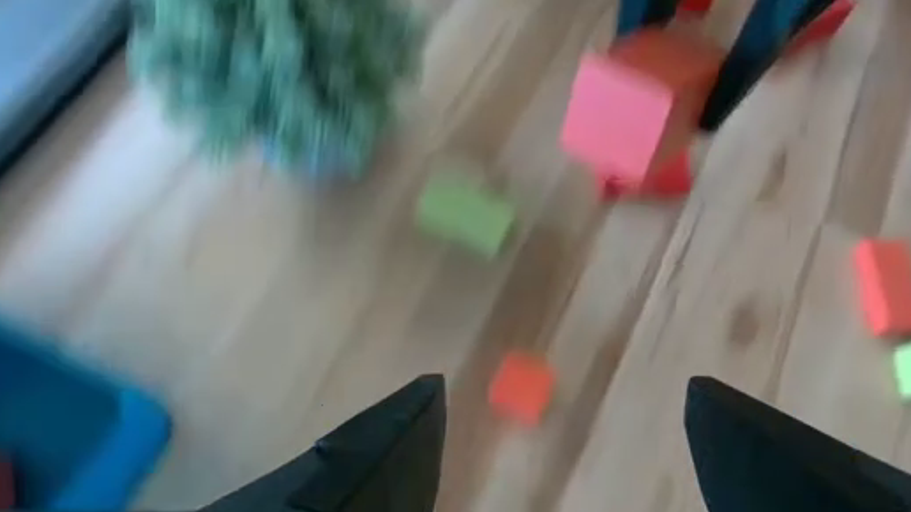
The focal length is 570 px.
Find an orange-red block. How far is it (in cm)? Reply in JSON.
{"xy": [892, 299], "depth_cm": 36.9}
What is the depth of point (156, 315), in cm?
35.0
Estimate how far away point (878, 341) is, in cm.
37.5
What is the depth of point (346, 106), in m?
0.30
